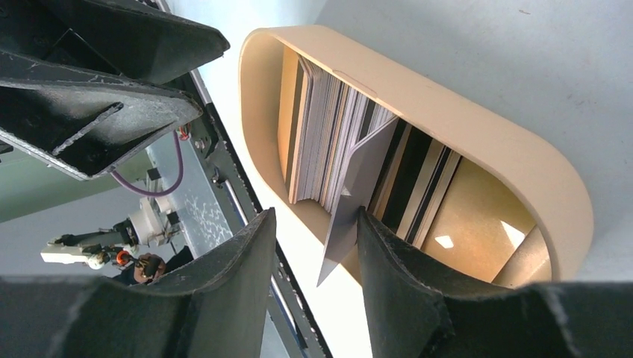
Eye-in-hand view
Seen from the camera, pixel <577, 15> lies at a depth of 99 millimeters.
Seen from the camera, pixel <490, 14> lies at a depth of 117 millimeters.
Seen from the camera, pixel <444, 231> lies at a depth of 152 millimeters.
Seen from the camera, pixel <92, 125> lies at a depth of 158 millimeters.
